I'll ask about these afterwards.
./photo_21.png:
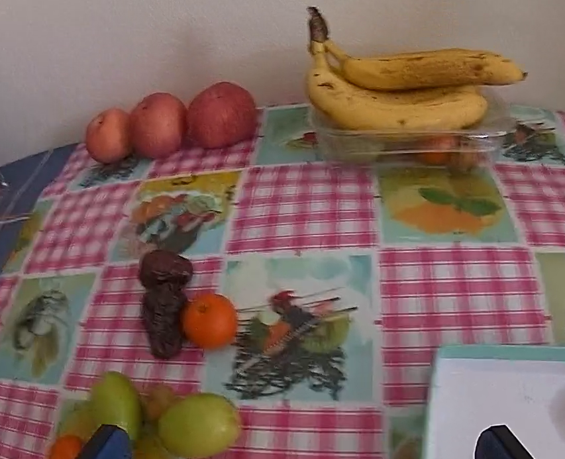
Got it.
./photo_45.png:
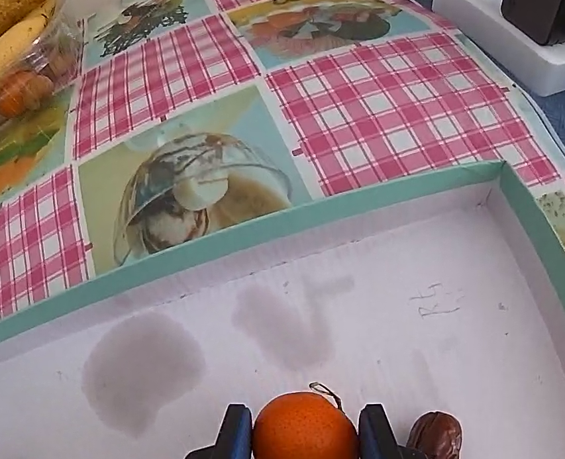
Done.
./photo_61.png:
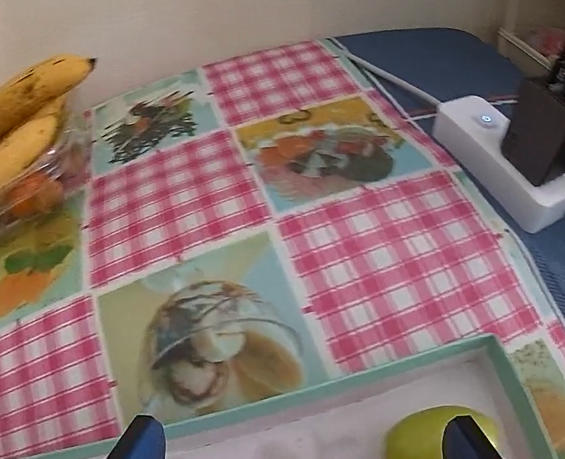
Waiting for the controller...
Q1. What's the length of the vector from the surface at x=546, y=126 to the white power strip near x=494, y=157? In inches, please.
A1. 2.1

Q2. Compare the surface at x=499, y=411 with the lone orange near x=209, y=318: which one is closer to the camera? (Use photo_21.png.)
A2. surface at x=499, y=411

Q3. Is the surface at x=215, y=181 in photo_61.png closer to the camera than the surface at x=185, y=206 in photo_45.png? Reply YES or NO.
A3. NO

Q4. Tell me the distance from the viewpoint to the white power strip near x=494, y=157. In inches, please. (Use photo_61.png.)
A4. 9.8

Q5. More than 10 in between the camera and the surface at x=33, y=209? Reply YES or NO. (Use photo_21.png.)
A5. YES

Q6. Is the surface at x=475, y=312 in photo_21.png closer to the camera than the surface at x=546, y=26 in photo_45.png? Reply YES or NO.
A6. NO

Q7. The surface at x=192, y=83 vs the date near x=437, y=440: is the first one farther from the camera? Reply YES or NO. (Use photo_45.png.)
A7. YES

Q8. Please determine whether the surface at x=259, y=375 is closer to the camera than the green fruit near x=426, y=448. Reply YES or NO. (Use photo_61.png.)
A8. NO

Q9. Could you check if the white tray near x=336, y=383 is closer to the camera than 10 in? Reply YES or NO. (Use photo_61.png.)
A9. YES

